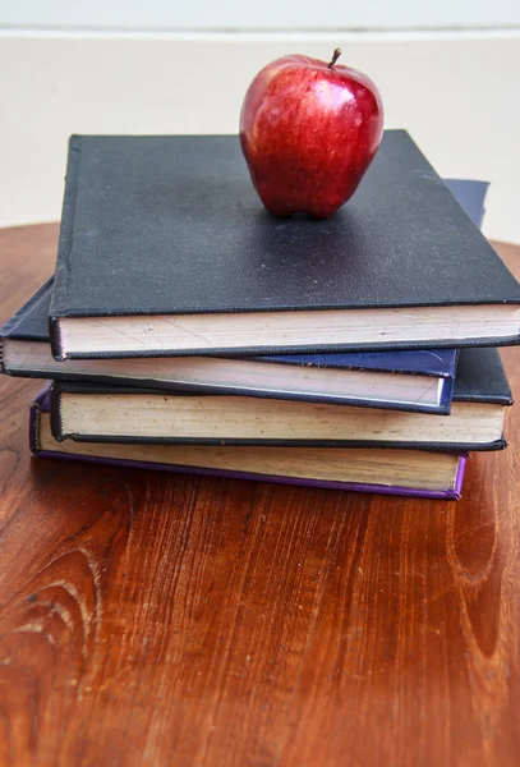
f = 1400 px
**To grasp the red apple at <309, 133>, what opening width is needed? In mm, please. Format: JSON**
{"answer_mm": 78}

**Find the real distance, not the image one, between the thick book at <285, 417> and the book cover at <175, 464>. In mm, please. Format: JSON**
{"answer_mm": 57}

